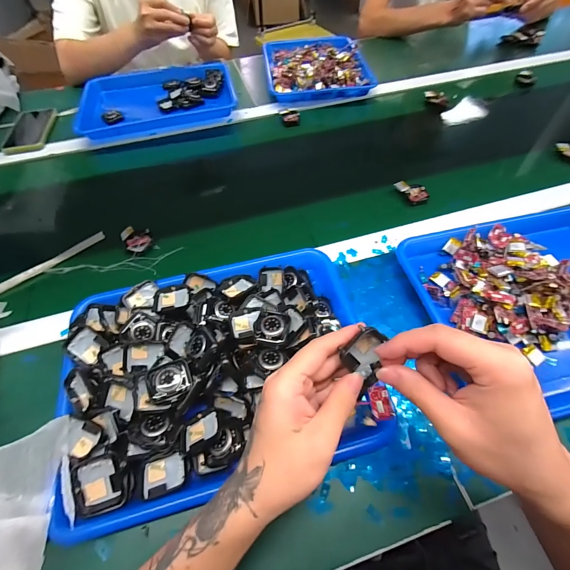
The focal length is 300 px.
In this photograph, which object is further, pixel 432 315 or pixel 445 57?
pixel 445 57

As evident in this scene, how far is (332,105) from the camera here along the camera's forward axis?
0.698 m

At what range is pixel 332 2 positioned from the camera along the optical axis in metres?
2.046

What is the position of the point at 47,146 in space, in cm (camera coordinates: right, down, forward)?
(-47.0, -27.5, 59.3)

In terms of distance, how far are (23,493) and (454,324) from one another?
0.470m

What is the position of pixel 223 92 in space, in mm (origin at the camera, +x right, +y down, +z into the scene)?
(-139, -434, 677)

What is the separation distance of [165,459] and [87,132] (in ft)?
2.024

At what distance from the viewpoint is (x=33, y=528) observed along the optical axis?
0.248m

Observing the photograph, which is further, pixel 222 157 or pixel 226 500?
pixel 222 157

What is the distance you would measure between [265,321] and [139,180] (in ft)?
2.853

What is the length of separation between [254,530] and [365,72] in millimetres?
872

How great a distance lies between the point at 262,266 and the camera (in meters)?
0.405

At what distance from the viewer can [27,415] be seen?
1.108ft

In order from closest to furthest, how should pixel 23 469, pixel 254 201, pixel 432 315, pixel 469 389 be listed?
pixel 469 389
pixel 23 469
pixel 432 315
pixel 254 201

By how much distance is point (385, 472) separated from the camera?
297 millimetres

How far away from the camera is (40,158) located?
590mm

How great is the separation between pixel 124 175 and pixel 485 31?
4.182ft

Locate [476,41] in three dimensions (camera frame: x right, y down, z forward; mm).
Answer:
(655, -834, 1027)

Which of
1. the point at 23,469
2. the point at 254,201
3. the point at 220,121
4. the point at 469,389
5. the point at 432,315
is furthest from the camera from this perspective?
the point at 254,201

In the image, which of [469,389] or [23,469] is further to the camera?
[23,469]

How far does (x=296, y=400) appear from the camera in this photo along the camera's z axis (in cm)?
20.6

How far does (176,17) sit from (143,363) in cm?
73.2

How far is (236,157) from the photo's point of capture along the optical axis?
3.368 ft
